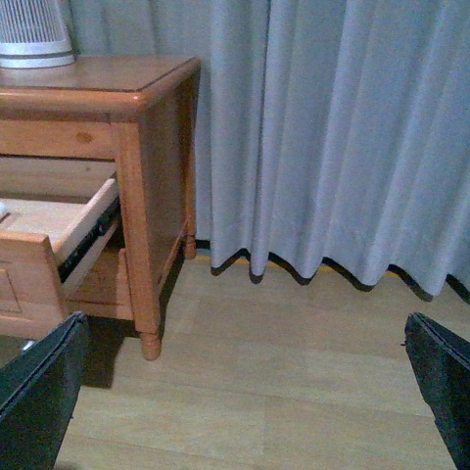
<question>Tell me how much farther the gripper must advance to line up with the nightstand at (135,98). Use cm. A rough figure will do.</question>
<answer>42 centimeters.</answer>
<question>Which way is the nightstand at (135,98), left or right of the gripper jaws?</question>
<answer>Left.</answer>
